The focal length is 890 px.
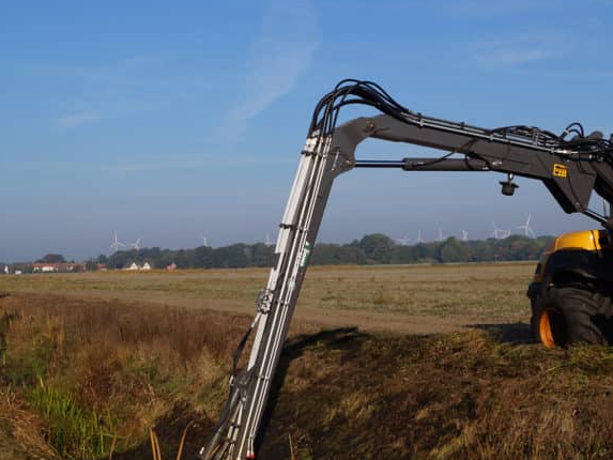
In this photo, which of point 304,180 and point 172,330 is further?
point 172,330

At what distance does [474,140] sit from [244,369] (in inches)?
150

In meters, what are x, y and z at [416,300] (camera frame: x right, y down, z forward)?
(3.83, 2.44, 30.92)

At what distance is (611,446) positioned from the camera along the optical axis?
8762 mm

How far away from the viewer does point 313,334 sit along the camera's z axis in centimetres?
1684

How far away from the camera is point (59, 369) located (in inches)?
769

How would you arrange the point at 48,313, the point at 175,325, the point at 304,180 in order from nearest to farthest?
the point at 304,180, the point at 175,325, the point at 48,313

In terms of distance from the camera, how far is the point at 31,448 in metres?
13.9

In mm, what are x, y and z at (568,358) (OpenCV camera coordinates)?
(3373, 1660, 11445)

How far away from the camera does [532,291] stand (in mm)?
14933

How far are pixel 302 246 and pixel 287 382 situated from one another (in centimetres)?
551

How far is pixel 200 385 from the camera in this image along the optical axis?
620 inches

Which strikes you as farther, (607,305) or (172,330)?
(172,330)

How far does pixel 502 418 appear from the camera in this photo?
9.87m

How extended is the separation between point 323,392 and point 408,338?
197cm

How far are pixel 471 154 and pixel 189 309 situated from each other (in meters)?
15.9

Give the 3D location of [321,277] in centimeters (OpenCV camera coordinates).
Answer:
(110, 350, 6513)

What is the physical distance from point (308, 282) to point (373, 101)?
43.0m

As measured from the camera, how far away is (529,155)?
36.4 feet

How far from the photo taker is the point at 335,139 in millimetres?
9386

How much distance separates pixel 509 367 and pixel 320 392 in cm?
315

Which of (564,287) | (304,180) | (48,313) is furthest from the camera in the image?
(48,313)
